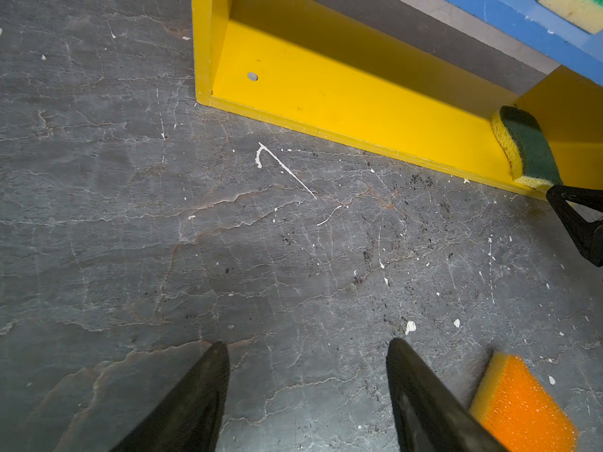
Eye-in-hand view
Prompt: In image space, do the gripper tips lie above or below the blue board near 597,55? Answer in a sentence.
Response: The gripper tips appear below the blue board near 597,55 in the picture.

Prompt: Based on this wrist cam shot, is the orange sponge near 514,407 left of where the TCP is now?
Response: No.

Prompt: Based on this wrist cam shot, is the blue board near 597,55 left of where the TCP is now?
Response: No.

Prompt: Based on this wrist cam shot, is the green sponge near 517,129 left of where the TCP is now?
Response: No.

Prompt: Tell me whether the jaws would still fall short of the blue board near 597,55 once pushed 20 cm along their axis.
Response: No.

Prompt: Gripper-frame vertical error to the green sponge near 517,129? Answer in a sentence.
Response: To bring the jaws onto the green sponge near 517,129 vertically in the wrist view, the gripper should travel 3.0 cm up.

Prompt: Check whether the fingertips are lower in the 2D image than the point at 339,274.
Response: Yes.

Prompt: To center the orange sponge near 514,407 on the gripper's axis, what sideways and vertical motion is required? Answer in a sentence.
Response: To line the gripper up with the orange sponge near 514,407 in its own frame, it should move 15.5 cm right and 11.9 cm down.

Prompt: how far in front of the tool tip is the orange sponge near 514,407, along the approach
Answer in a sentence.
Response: The fingertips would draw level with the orange sponge near 514,407 after a forward move of 4.6 cm.

